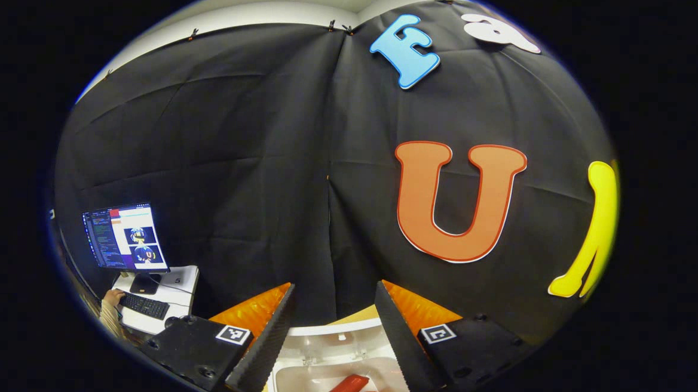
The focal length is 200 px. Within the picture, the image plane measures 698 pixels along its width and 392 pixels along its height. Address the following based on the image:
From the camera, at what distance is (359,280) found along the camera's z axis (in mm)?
632

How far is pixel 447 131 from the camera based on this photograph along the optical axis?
0.35 m

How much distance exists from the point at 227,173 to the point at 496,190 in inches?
29.84

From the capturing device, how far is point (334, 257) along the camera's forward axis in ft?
2.26

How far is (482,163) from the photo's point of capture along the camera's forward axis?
0.969 ft

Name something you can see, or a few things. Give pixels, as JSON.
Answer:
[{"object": "bin", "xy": [331, 330]}, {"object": "keyboard", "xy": [144, 305]}, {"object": "monitor", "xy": [125, 237]}, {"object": "red pop can", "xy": [349, 386]}]

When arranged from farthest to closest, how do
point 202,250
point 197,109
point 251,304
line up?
point 202,250 → point 197,109 → point 251,304

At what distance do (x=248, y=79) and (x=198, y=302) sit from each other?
111.8 cm

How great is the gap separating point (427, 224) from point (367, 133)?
0.33 meters

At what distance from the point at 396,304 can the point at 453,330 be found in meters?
0.05

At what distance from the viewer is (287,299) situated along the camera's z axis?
0.356 ft

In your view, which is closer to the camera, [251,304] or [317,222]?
[251,304]

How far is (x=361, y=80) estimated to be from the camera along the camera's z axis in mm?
520

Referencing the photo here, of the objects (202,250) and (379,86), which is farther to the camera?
(202,250)

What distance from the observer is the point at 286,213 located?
64.2 centimetres

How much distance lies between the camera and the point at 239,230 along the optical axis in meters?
0.62

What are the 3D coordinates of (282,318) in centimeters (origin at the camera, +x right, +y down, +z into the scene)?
(-4.0, 8.5, 9.0)

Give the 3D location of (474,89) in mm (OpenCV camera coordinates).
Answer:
(267, -262, 279)
